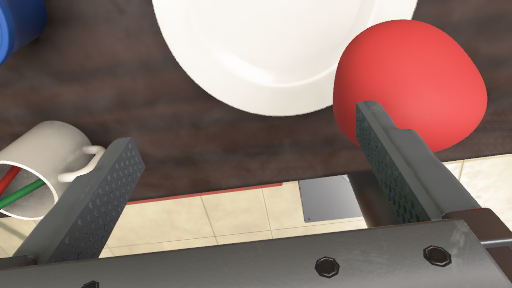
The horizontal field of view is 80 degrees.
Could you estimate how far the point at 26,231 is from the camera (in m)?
1.62

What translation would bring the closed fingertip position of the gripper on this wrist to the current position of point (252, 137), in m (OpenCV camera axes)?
(0.002, -0.005, 0.249)

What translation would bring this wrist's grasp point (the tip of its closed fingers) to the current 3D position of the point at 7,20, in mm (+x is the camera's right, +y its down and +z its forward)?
(-205, -101, 105)

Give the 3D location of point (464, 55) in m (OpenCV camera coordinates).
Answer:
(0.120, -0.051, 0.176)

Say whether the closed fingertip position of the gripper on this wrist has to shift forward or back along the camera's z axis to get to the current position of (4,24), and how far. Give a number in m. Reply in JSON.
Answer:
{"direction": "forward", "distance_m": 0.105}

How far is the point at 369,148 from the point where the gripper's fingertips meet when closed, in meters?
0.06

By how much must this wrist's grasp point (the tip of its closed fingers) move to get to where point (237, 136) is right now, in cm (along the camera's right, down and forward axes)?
(-1.8, -0.6, 24.9)

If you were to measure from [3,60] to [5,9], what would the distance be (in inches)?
1.82

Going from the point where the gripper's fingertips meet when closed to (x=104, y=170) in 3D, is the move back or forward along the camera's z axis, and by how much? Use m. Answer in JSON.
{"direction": "back", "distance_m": 0.024}

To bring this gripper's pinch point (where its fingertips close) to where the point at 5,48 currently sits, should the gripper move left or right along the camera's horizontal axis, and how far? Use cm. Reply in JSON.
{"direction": "left", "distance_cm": 21.5}

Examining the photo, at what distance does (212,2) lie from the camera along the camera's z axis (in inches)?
12.29

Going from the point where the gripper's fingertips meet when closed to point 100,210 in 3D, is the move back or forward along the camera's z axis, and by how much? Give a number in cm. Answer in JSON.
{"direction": "back", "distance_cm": 3.3}

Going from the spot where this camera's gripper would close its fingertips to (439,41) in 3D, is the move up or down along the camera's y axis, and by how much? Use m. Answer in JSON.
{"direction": "up", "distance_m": 0.054}

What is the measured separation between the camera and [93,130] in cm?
40.1

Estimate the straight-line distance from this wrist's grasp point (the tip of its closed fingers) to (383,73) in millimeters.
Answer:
87

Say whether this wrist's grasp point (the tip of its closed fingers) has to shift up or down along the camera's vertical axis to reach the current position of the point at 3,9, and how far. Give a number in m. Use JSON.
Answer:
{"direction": "up", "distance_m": 0.109}

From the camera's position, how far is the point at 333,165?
427mm

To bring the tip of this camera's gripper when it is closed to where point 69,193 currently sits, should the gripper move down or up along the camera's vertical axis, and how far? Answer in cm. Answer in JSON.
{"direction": "down", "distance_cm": 2.3}
